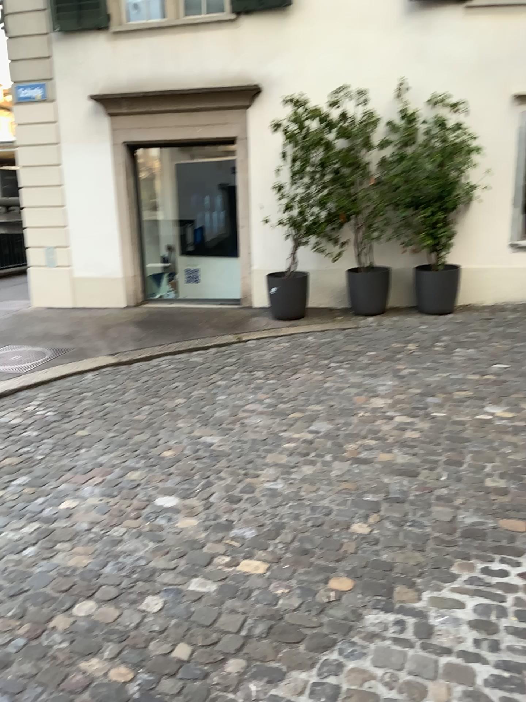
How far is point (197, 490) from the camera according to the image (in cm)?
314

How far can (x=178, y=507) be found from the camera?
2.98m

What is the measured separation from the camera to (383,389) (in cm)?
453

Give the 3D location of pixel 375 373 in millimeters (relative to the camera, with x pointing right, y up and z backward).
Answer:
(940, -203, -4938)

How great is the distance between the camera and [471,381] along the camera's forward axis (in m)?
4.62

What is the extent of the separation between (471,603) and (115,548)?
60.2 inches

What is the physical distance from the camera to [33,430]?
420cm

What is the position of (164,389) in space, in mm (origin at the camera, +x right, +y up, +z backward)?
(-830, -336, -4863)

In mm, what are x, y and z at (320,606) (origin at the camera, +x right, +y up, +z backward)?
(212, -965, -2195)

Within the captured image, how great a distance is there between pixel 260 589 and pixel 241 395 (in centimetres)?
238

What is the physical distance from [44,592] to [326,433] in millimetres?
1960

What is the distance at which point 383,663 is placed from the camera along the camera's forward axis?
1.91 metres

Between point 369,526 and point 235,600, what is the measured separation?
29.6 inches

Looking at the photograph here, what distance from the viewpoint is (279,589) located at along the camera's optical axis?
7.55 ft

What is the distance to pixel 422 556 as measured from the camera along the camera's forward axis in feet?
8.04

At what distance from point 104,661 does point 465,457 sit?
2186 millimetres

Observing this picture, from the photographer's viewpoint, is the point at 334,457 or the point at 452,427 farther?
the point at 452,427

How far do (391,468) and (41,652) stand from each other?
194cm

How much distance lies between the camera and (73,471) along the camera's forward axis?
348 cm
